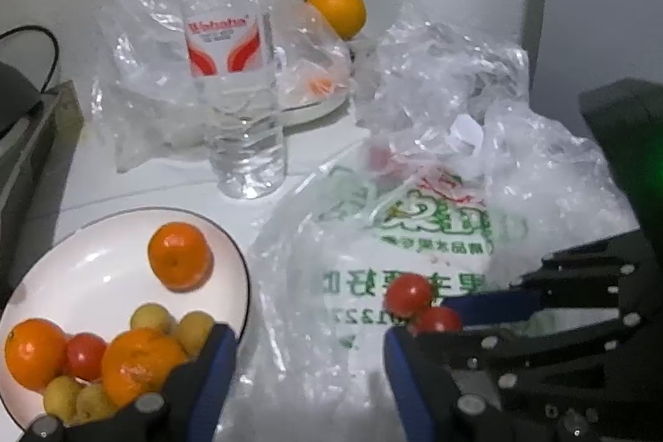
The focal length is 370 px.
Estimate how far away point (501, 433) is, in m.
0.064
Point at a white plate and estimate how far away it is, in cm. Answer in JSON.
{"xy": [97, 275], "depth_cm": 23.5}
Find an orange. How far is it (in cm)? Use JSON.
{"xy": [181, 257], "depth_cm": 20.6}
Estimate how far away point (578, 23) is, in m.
0.400
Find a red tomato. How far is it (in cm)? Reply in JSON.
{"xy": [84, 348], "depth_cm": 16.4}
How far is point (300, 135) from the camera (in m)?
0.386
